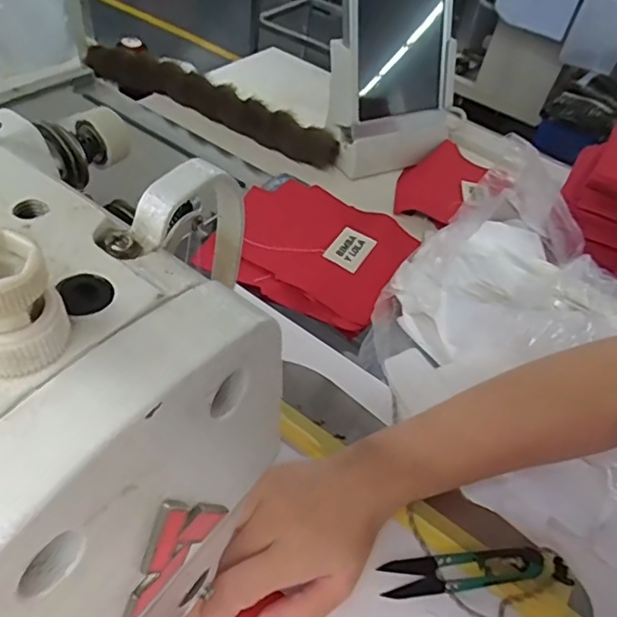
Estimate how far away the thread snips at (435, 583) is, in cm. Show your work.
Endpoints: (376, 570), (539, 550)
Real size ≈ 10.3 cm
Size in pixels = √((539 - 376)² + (570 - 550)²) = 164 px
Focal length ≈ 560 px
Distance from the camera = focal length × real size / size in pixels = 560 × 10.3 / 164 = 35.2 cm
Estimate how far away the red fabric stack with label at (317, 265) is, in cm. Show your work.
Endpoints: (244, 195), (403, 262)
Real size ≈ 16.9 cm
Size in pixels = √((403 - 244)² + (262 - 195)²) = 173 px
Distance from the camera = focal length × real size / size in pixels = 560 × 16.9 / 173 = 54.7 cm
